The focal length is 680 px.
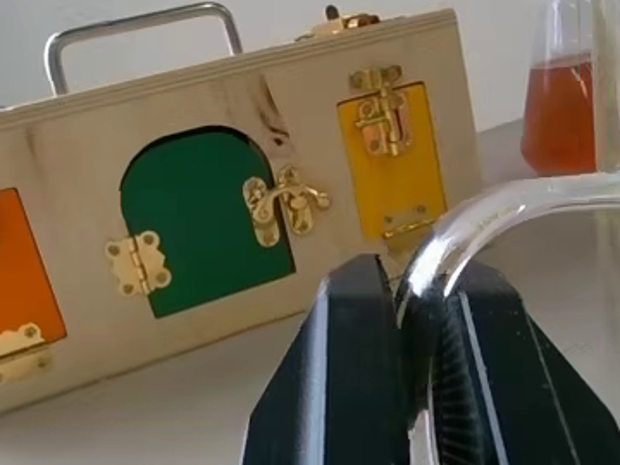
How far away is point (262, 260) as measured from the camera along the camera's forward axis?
1.032 ft

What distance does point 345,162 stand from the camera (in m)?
0.32

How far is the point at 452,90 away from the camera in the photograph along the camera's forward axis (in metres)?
0.33

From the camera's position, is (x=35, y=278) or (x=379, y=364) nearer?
(x=379, y=364)

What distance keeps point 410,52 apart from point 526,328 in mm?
261

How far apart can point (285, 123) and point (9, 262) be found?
0.425 feet

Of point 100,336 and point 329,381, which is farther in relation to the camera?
point 100,336

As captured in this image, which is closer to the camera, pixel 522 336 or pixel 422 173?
pixel 522 336

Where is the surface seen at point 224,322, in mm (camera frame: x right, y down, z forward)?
(-39, 41, 315)

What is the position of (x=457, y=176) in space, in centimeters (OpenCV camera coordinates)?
(7.3, -2.8, 33.6)

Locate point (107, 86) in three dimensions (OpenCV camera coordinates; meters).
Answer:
(-0.083, -0.060, 0.283)

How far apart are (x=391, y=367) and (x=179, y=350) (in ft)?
0.84

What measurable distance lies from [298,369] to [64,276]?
9.46 inches

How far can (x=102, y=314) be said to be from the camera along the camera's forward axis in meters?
0.30

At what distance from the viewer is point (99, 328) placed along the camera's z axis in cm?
29.9

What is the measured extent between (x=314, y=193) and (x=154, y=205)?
0.07m

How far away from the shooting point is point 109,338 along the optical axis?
0.30 m

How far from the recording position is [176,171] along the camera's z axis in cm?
29.5

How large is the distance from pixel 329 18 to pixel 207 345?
175mm

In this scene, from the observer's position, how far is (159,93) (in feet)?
0.94

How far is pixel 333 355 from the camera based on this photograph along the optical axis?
6.9cm
